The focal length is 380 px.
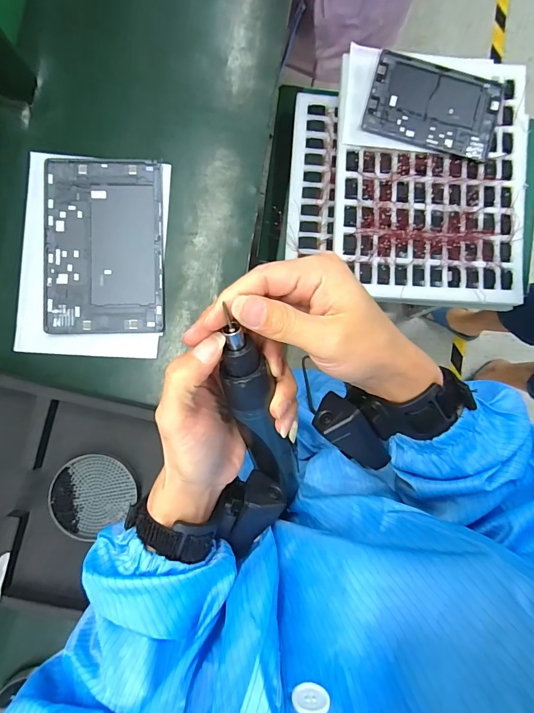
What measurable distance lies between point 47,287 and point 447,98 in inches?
32.63

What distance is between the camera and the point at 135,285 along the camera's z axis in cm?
54.7

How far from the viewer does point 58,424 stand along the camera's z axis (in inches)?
20.89

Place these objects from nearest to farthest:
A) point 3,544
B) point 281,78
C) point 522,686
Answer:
point 522,686, point 3,544, point 281,78

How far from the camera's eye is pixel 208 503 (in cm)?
25.1

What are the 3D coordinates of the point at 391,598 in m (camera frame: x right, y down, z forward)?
(0.068, 0.132, 0.205)

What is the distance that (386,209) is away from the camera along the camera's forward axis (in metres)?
0.744

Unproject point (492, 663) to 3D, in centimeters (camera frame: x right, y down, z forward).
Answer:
(9.9, 13.5, 16.5)

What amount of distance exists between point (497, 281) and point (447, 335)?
582mm

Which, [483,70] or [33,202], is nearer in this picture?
[33,202]

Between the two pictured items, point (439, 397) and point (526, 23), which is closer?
point (439, 397)

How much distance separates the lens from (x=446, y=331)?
50.79 inches

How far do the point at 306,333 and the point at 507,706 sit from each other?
181 mm

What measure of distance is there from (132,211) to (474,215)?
25.47 inches

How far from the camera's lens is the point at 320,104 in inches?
30.68

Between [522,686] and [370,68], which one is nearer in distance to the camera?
[522,686]

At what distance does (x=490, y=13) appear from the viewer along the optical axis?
1.373 metres

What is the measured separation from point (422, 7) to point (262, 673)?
1.956 metres

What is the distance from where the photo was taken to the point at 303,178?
76.8cm

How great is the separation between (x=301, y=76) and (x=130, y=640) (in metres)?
1.234

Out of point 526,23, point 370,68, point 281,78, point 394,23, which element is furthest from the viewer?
point 526,23

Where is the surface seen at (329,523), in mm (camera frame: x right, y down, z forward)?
(49, 131, 293)

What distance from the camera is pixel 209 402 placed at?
0.230 m
